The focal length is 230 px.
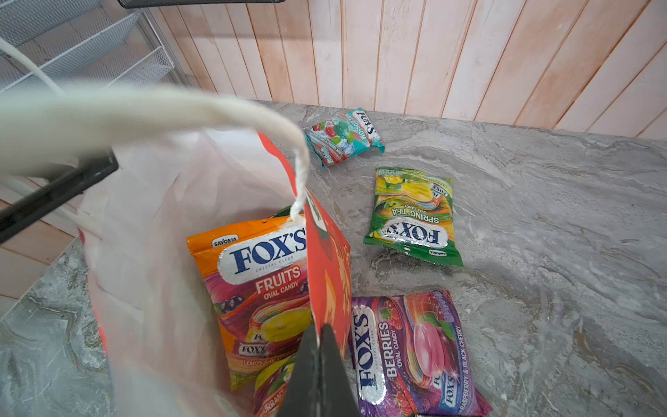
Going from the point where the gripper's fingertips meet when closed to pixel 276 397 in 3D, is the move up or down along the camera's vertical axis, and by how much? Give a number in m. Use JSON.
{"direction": "down", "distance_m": 0.107}

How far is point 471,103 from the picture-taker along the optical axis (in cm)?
47.4

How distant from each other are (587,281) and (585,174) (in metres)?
0.189

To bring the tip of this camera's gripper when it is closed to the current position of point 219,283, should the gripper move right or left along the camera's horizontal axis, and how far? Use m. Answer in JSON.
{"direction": "left", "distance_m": 0.088}

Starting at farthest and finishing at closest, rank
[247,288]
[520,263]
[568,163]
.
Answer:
[568,163] > [520,263] > [247,288]

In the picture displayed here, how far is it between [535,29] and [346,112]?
0.345 meters

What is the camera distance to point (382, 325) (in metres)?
0.292

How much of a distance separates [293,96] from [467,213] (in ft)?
1.567

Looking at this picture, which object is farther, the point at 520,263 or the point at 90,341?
the point at 90,341

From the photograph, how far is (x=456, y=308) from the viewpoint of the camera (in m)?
0.317

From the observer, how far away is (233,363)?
227 millimetres

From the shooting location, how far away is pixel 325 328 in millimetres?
86

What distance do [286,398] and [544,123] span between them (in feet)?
2.067

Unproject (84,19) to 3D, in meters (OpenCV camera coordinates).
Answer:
(-0.476, -0.356, 0.475)

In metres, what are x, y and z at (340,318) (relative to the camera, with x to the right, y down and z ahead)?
(0.011, 0.053, 0.115)

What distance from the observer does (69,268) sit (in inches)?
17.56

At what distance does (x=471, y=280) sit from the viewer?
333 mm

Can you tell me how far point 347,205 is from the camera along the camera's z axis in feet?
1.419

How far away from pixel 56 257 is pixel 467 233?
33.07 inches

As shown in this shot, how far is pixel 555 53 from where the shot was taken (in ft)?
1.238

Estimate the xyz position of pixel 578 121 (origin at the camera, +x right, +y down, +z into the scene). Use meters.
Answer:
(0.485, -0.144, 0.431)

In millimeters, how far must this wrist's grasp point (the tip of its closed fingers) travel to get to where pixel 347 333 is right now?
32

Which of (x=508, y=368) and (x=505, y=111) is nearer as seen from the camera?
(x=508, y=368)

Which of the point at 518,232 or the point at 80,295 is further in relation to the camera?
the point at 80,295

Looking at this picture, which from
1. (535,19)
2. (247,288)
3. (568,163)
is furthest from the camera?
(568,163)

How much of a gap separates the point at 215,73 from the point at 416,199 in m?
0.614

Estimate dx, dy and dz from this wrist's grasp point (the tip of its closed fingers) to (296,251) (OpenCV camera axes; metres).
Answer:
(-0.020, -0.007, 0.138)
